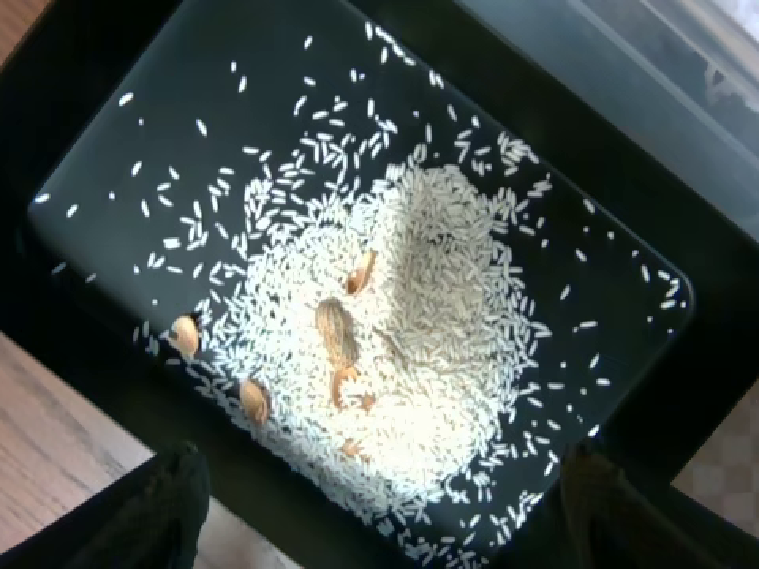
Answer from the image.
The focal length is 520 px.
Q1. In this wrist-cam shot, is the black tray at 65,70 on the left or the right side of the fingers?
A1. left

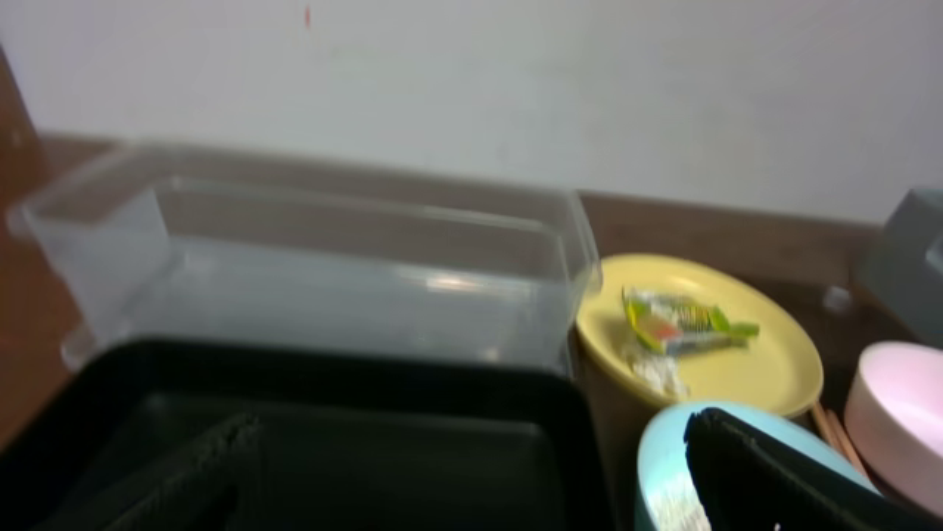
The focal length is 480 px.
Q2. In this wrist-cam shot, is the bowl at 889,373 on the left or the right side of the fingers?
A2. right

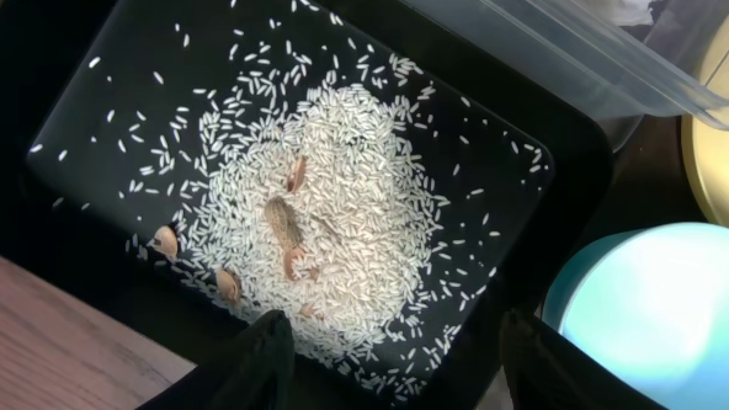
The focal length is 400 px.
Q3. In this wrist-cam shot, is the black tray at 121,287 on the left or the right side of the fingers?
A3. left

